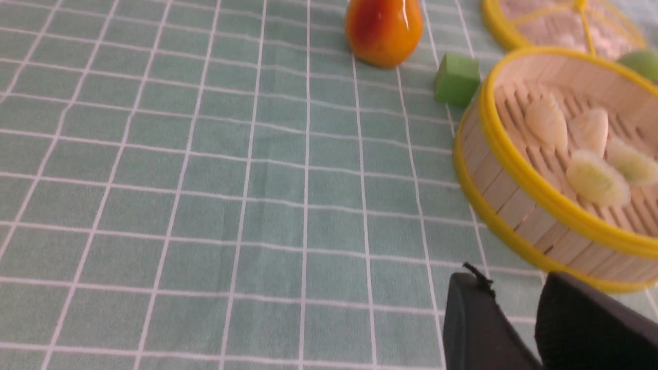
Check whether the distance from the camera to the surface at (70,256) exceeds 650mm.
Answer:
no
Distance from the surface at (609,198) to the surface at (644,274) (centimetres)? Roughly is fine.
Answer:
7cm
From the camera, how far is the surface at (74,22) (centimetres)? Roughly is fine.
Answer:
44cm
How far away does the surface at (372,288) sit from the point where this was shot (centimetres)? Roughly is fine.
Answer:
33cm
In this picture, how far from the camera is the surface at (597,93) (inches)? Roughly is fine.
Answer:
18in
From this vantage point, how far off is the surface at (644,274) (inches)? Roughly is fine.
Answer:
13in
